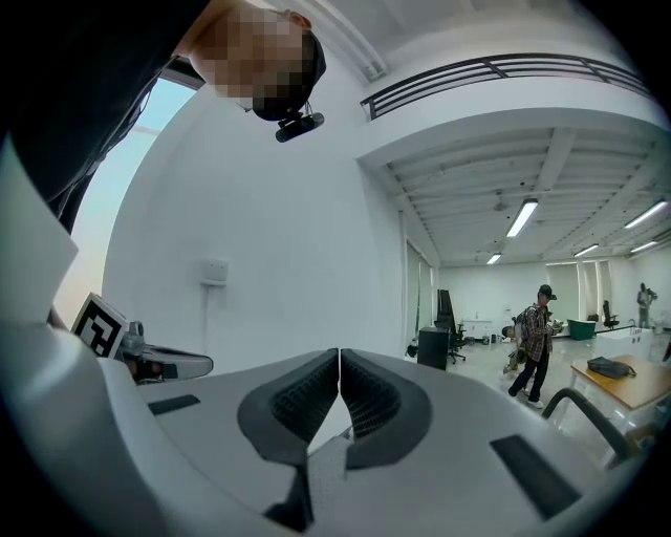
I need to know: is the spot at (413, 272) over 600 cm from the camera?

No.

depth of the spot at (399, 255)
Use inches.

The spot at (399, 255) sits about 75.3 in away.

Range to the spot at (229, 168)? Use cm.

Its depth is about 49.1 cm.

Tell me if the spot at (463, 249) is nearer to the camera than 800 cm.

Yes.

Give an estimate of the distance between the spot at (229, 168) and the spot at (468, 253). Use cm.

My estimate is 533.5 cm.

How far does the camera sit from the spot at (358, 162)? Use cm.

I'd say 124.5 cm.

